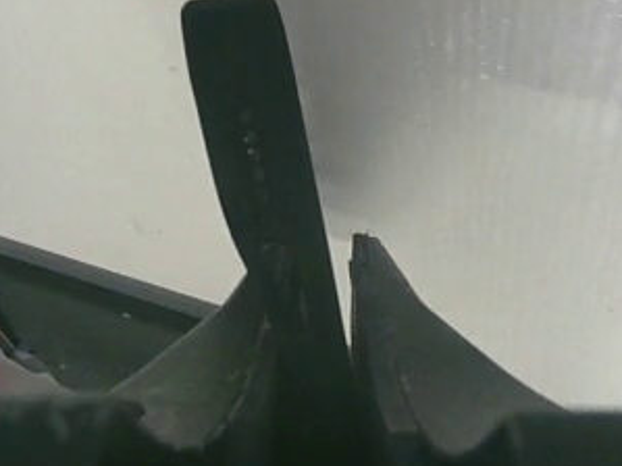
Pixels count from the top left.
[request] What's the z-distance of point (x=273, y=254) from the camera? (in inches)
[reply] 3.8
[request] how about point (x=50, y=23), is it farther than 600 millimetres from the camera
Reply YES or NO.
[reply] NO
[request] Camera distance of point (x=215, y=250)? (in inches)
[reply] 11.8
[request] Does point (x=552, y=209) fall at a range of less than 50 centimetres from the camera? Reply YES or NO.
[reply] YES
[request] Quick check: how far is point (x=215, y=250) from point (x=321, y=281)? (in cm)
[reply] 20.4
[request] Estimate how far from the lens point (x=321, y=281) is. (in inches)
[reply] 3.9
